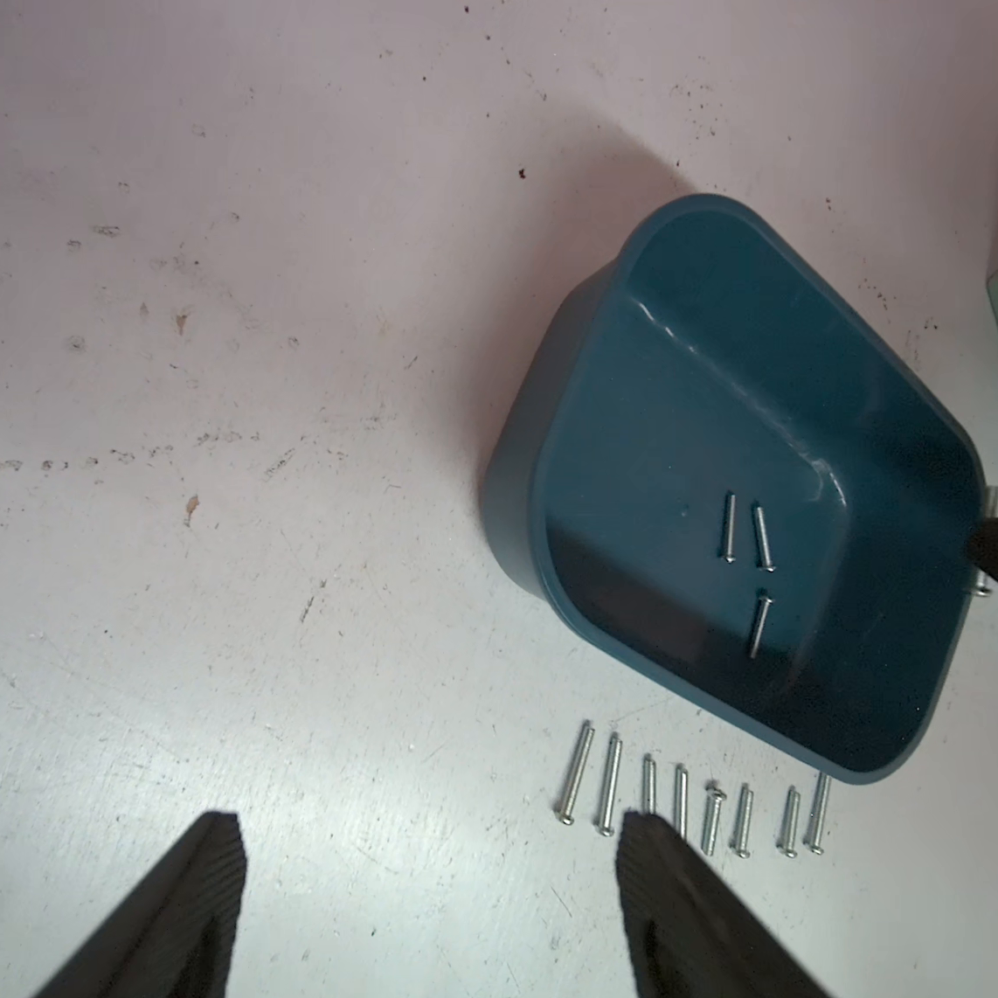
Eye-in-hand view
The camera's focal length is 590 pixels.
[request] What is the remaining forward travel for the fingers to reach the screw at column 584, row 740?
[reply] Estimated 14.4 centimeters.
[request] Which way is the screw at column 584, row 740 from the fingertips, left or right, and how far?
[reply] 7.7 centimeters right, roughly.
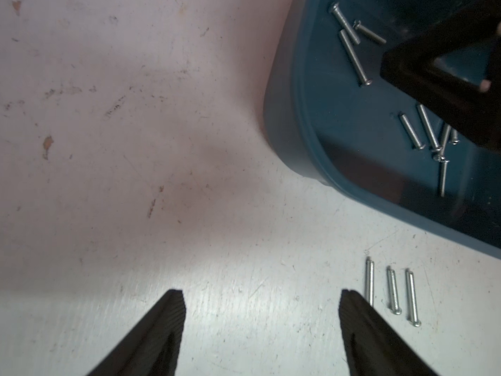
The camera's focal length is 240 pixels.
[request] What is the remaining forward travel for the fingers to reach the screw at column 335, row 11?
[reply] Estimated 13.9 centimeters.
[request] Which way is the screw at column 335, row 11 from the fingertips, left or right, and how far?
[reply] 5.5 centimeters right, roughly.
